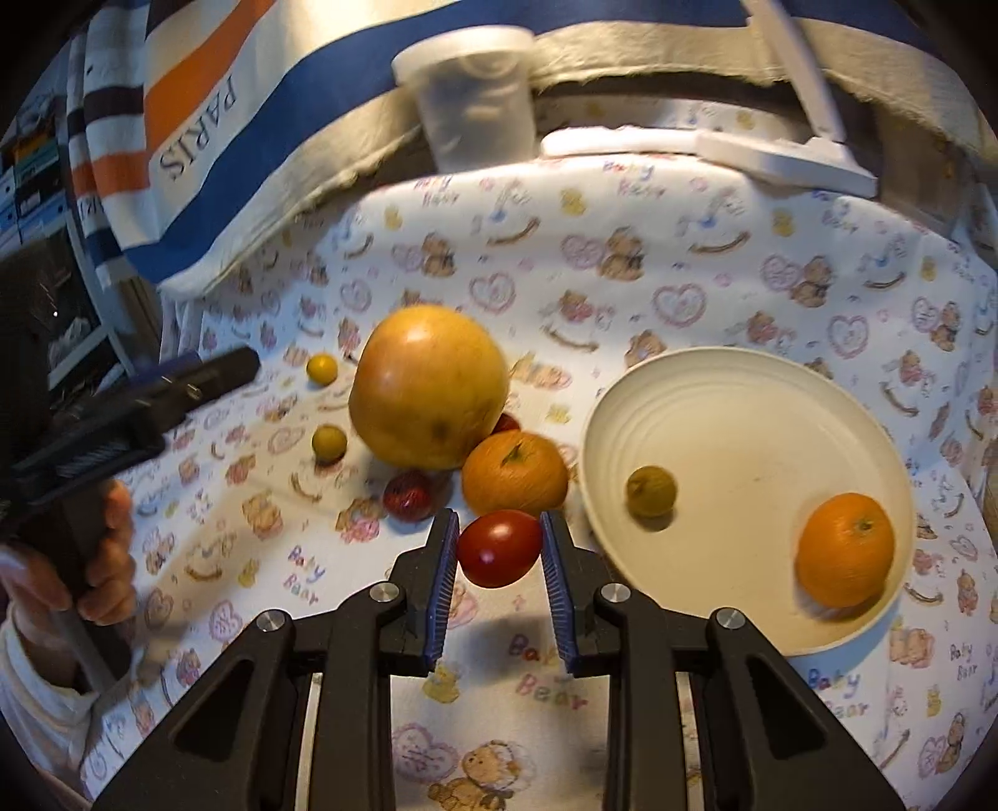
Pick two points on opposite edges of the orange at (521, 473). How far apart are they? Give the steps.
Real size ≈ 4.8 cm
Opposite edges: (461, 471), (567, 475)
Size in pixels = √((567 − 461)² + (475 − 471)²) = 106 px
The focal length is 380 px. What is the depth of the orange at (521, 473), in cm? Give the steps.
Depth = focal length × real size / size in pixels = 380 × 4.8 / 106 = 17.2 cm
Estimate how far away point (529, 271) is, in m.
0.247
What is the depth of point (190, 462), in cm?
26.5
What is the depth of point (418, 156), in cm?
26.2
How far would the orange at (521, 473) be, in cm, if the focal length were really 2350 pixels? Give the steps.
Depth = focal length × real size / size in pixels = 2350 × 4.8 / 106 = 106.4 cm
